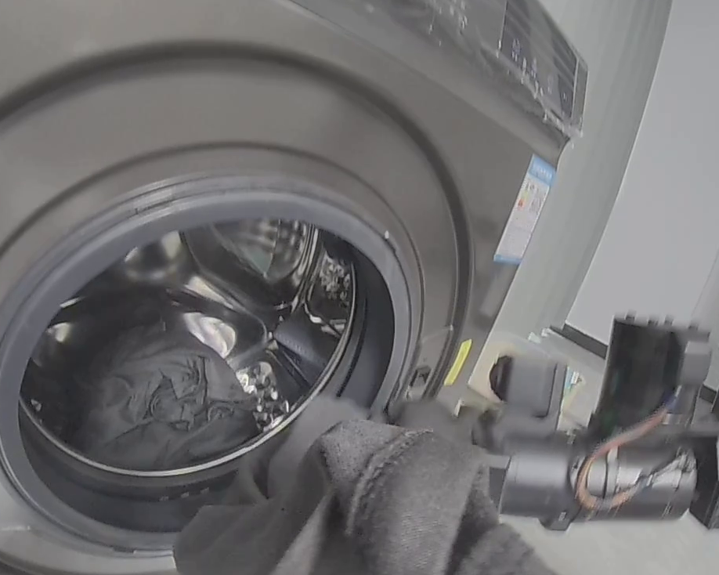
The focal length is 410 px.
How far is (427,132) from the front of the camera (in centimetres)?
26.3

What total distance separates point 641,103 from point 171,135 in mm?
2714

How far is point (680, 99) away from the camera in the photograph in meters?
1.830

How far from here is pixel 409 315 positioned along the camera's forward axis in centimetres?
35.0

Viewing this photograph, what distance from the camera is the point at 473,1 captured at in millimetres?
224

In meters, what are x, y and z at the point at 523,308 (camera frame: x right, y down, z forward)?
(0.792, 0.113, 1.888)

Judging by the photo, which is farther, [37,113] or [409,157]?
[409,157]

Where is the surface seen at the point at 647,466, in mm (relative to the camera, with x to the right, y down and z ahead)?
(152, 102, 181)

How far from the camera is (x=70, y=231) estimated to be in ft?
0.548

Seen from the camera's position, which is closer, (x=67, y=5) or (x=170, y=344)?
(x=67, y=5)

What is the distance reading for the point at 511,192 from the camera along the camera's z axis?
1.172ft

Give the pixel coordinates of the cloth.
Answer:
(404, 537)

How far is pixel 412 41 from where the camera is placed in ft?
0.704

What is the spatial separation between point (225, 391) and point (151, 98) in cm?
36.8

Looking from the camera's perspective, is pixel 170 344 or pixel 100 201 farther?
pixel 170 344

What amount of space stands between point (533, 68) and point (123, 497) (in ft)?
1.674

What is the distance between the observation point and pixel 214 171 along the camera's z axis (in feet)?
0.654

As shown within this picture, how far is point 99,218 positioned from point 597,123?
2.011m
